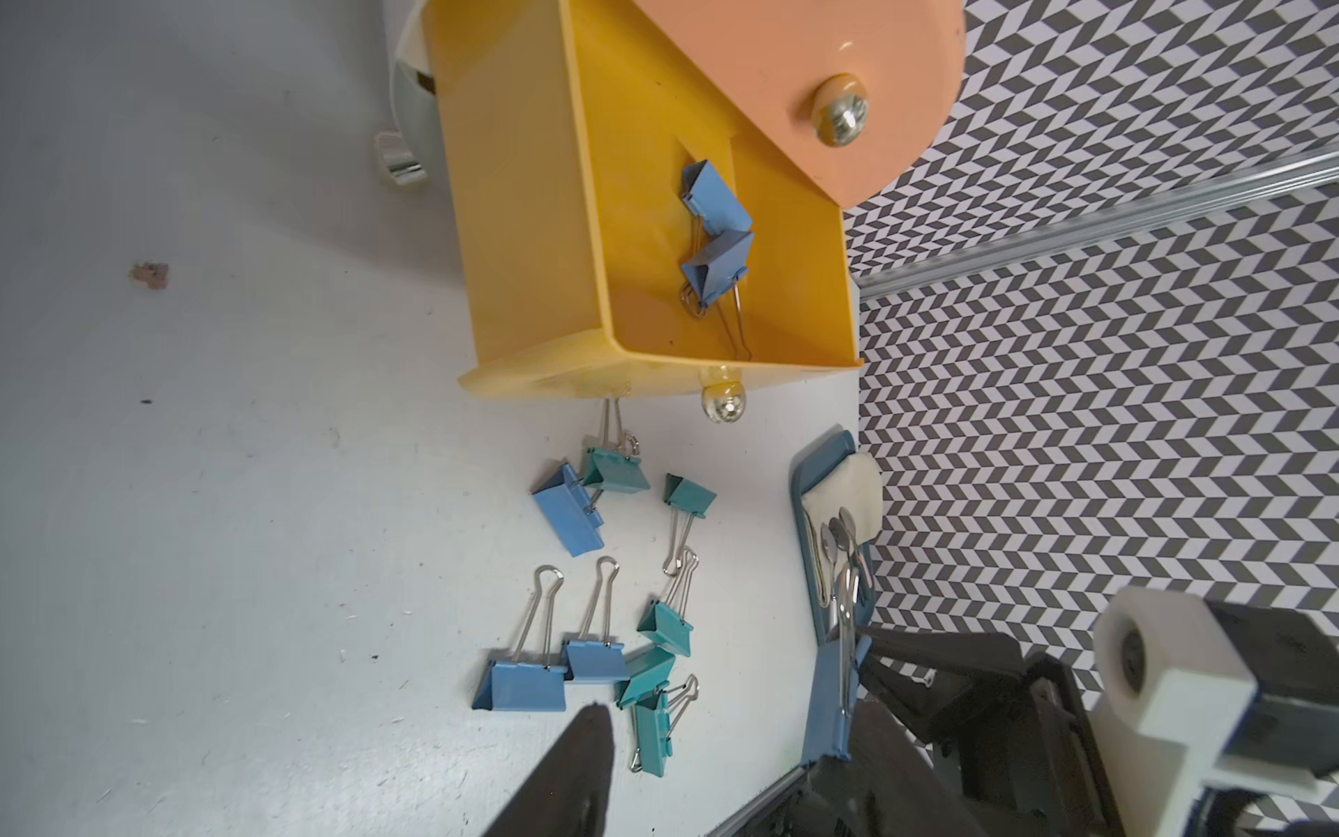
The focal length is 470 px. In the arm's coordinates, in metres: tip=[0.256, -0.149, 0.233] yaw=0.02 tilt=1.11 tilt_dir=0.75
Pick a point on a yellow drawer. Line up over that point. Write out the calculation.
Yellow drawer: pixel (569, 54)
Spot straight below the gripper: (317, 617)
Error right in the image ≈ -0.015 m, after correcting for the viewing angle (in raw pixels, the point is right of the landing spot)
Error up in the image ≈ 0.156 m
Image right, in the arm's axes = (cos(yaw), sin(yaw)) = (cos(0.02), sin(0.02)) = (1.000, 0.020)
Image up, in the arm's axes = (-sin(yaw), cos(yaw)) = (-0.020, 1.000)
Move = error right × image right + error up × image up = -0.015 × (1.000, 0.020) + 0.156 × (-0.020, 1.000) = (-0.018, 0.156) m
Target = tip + move = (0.256, -0.149) + (-0.018, 0.156) = (0.238, 0.007) m
Distance to move = √((-0.018)² + 0.156²) = 0.157 m
Lined up before moving (within 0.02 m)? 0.157 ≥ 0.02, so no
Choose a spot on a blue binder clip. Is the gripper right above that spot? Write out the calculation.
Blue binder clip: pixel (523, 687)
Spot straight below the gripper: (317, 617)
Error right in the image ≈ 0.102 m
Error up in the image ≈ -0.050 m
Image right, in the arm's axes = (cos(yaw), sin(yaw)) = (cos(0.02), sin(0.02)) = (1.000, 0.020)
Image up, in the arm's axes = (-sin(yaw), cos(yaw)) = (-0.020, 1.000)
Move = error right × image right + error up × image up = 0.102 × (1.000, 0.020) + (-0.050) × (-0.020, 1.000) = (0.103, -0.048) m
Target = tip + move = (0.256, -0.149) + (0.103, -0.048) = (0.359, -0.197) m
Distance to move = √(0.103² + (-0.048)²) = 0.114 m
Lined up (within 0.02 m)? 0.114 ≥ 0.02, so no
